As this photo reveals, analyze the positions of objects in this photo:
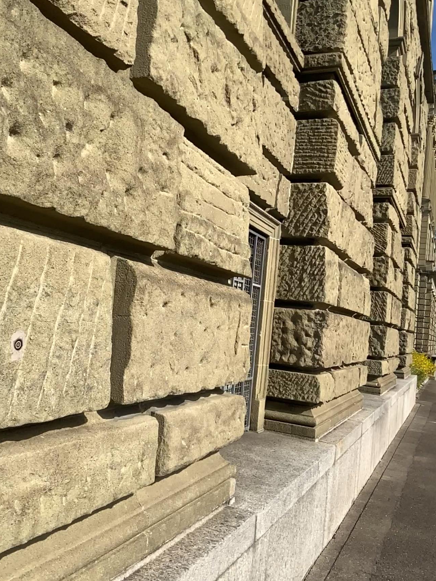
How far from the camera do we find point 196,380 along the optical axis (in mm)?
2034

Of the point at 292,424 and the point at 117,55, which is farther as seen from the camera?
the point at 292,424

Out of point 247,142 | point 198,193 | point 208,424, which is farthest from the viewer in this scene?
point 247,142

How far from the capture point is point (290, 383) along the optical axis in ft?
14.0

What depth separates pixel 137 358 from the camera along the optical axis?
1.68 meters

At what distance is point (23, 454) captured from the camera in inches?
49.1

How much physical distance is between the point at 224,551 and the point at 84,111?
5.57 ft

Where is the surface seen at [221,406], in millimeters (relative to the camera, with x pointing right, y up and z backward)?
(16, -510, -2395)

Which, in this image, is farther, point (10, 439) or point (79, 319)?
point (79, 319)

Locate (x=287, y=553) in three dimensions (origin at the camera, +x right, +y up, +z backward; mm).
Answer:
(383, -1449, -3005)

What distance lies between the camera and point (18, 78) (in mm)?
1168

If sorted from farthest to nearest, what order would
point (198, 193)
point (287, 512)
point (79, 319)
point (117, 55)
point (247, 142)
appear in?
point (287, 512)
point (247, 142)
point (198, 193)
point (117, 55)
point (79, 319)

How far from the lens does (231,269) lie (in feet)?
7.89

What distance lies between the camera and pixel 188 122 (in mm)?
2014

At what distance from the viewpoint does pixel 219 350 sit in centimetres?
228

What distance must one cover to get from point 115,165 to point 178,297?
1.87ft

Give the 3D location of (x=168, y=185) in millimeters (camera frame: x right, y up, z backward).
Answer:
(-171, 360, -1852)

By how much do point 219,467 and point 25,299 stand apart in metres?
1.53

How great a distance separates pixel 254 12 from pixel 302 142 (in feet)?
5.78

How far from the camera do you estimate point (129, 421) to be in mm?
1693

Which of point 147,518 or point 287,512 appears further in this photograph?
point 287,512

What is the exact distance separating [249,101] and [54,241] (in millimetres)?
1506

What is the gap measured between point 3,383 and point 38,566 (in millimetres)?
533
